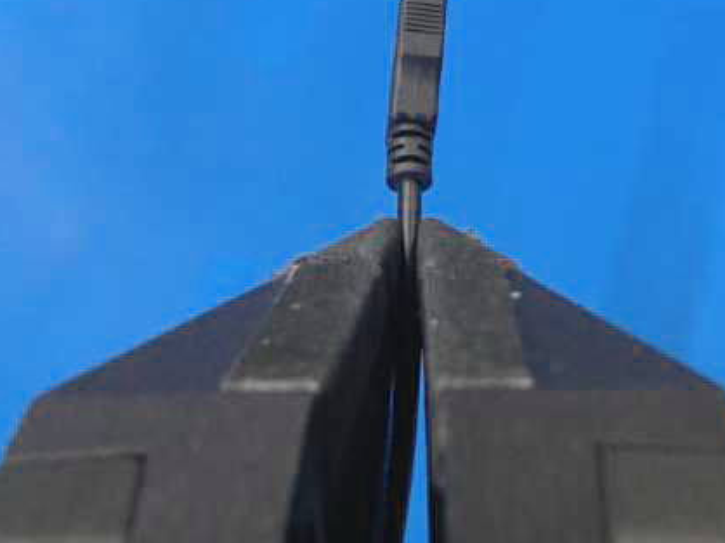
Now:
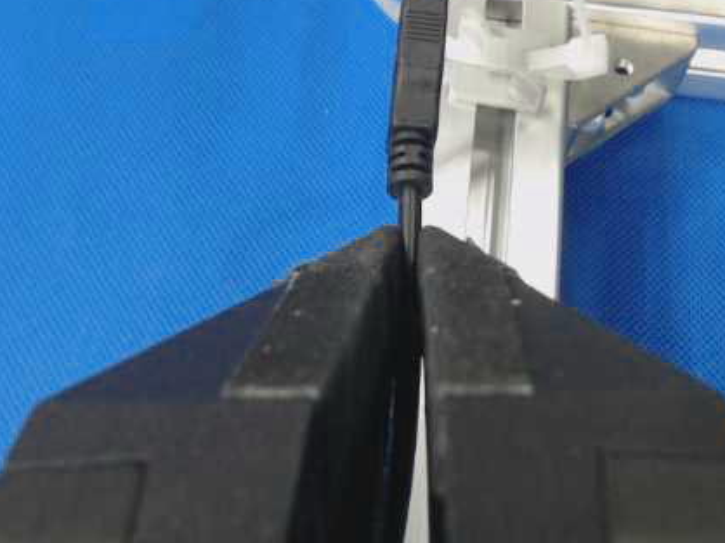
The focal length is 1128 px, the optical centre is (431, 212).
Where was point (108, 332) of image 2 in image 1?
[699, 261]
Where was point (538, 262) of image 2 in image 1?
out of view
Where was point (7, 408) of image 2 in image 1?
[613, 308]
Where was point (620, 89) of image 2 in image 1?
out of view
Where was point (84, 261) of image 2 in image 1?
[677, 195]
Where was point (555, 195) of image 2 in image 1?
out of view
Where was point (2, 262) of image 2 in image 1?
[605, 181]
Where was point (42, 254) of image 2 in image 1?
[640, 181]
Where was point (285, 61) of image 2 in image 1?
out of view
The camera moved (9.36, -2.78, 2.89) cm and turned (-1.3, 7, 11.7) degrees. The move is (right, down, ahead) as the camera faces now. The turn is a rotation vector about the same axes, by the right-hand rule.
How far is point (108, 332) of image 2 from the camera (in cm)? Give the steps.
Match in image 1: (699, 261)
Lens distortion: small
With the camera's turn undone = (699, 261) rotated by (1.3, -7, -11.7) degrees = (559, 194)
Parallax in x = 559 - 108 = 451 px
Pixels from centre = 559 - 431 = 128 px
Depth = (focal length × move right - pixels from centre × move ahead) / parallax = (1128 × 9.36 - 128 × 2.89) / 451 = (10558.08 - 369.92) / 451 = 10188.16 / 451 = 22.6 cm
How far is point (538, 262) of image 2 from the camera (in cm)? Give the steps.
Match in image 1: out of view, so can't triangulate
Depth ≈ 21.1 cm
